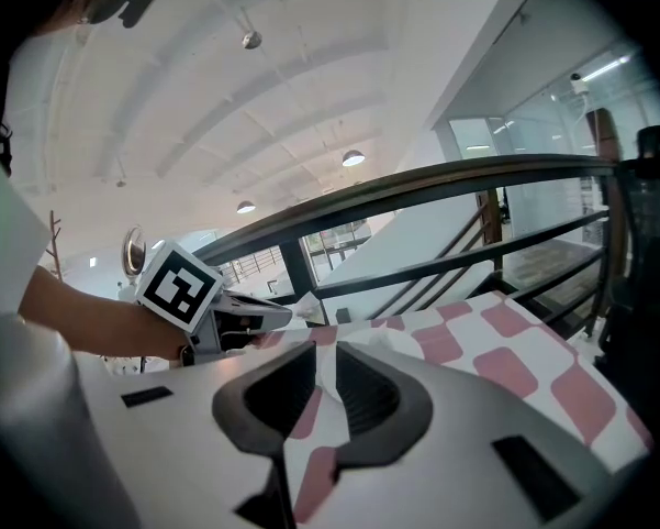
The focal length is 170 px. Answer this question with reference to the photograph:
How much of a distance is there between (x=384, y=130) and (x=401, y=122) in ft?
3.668

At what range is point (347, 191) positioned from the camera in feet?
1.158

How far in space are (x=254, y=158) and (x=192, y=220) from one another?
97.09 inches

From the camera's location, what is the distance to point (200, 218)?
3990 mm

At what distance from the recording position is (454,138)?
1976 mm

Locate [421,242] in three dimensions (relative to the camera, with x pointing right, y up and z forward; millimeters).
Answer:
(1009, 242, 1694)

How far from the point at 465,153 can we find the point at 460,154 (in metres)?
0.511

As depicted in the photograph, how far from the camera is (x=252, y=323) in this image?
0.192 meters

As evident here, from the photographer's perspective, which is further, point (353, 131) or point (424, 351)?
point (353, 131)

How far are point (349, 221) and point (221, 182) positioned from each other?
19.392 ft

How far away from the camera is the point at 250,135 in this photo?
310.8 centimetres

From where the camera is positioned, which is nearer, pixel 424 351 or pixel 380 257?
pixel 424 351

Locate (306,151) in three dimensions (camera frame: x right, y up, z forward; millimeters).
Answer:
(-700, 3452, 4442)

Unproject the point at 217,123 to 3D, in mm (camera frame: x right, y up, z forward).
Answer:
(-2248, 2823, 2320)

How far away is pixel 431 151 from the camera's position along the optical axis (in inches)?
94.36

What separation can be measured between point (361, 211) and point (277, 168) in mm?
5820

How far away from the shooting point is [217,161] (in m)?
3.481

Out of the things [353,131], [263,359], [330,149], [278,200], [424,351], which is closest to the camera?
[263,359]

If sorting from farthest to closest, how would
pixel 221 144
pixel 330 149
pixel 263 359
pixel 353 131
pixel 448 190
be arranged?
pixel 330 149 > pixel 353 131 > pixel 221 144 > pixel 448 190 > pixel 263 359

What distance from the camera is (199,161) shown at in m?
3.134

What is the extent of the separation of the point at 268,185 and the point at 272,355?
679.4 centimetres

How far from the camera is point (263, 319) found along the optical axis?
0.656ft
